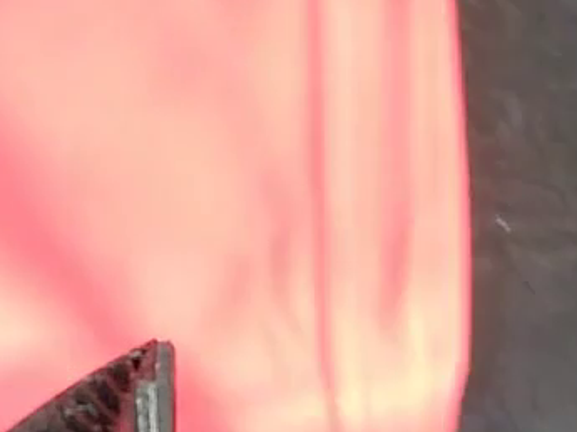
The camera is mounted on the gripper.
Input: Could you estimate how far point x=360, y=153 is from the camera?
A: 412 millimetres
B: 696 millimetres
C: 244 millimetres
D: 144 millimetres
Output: D
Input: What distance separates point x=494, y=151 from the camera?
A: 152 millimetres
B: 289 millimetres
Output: A
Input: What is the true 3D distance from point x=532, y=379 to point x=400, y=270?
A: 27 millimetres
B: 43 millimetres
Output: B
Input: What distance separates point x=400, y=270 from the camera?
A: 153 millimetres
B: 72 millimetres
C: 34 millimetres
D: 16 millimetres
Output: A
